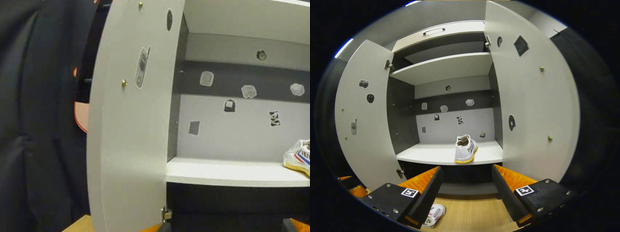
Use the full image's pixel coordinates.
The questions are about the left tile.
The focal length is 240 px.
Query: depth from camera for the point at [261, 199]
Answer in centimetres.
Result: 60.4 centimetres.
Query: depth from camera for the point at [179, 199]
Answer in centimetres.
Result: 66.6 centimetres.
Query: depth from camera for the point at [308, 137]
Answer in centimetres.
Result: 58.8 centimetres.
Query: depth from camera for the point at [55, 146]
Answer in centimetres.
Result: 95.5 centimetres.
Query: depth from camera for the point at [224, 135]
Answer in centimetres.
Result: 65.2 centimetres.
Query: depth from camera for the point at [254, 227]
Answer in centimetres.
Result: 50.4 centimetres.
